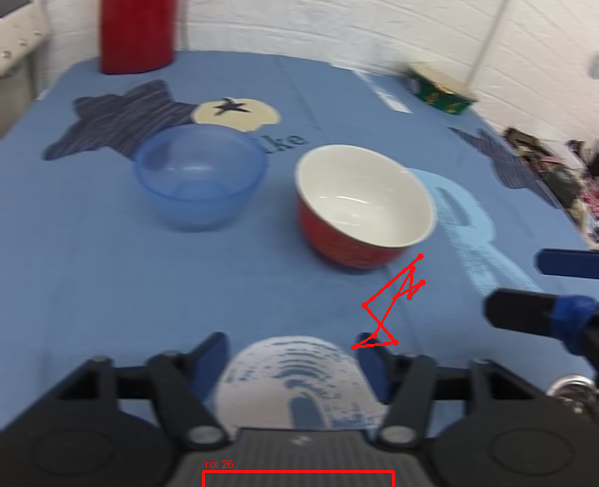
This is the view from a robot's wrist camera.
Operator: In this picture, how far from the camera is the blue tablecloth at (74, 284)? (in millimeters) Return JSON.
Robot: {"value_mm": 188}
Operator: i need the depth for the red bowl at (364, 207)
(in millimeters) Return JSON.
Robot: {"value_mm": 281}
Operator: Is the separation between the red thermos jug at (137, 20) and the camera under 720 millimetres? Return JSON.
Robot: {"value": true}
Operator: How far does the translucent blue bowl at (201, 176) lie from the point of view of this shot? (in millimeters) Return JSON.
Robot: {"value_mm": 283}
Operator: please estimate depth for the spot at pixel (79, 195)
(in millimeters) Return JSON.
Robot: {"value_mm": 240}
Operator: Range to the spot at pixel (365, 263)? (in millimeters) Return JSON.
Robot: {"value_mm": 226}
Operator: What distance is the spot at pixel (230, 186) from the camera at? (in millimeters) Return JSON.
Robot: {"value_mm": 277}
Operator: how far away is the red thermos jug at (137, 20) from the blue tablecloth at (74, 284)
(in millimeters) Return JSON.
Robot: {"value_mm": 423}
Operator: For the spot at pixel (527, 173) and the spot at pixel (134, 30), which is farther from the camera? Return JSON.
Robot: {"value": "spot at pixel (527, 173)"}
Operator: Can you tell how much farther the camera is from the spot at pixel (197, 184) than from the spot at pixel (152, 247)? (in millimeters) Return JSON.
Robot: {"value_mm": 52}
